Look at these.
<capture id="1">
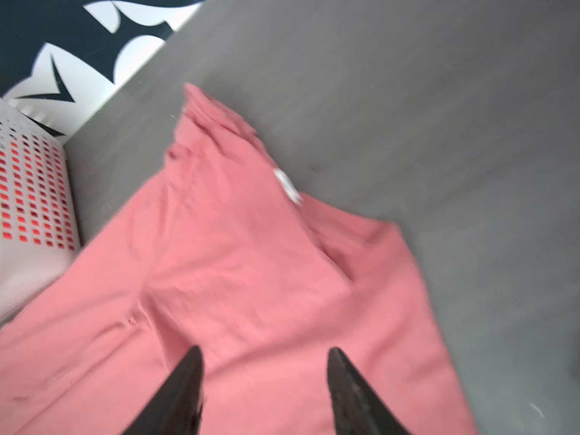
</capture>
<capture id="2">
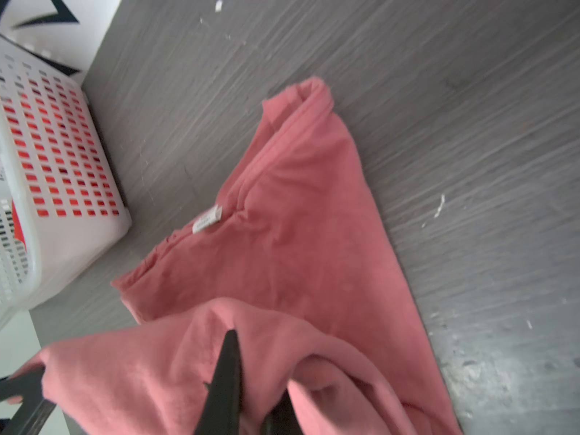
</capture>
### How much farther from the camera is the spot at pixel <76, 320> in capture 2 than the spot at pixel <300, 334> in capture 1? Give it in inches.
7.7

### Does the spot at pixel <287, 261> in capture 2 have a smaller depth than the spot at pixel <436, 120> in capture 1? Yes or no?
Yes.

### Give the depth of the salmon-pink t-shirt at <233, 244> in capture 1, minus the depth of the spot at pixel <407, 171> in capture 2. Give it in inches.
3.5

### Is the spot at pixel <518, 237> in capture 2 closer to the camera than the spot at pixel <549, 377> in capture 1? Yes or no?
Yes.

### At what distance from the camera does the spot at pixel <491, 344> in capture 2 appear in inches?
5.6

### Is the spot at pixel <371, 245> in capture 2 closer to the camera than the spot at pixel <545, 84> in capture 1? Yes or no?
Yes.

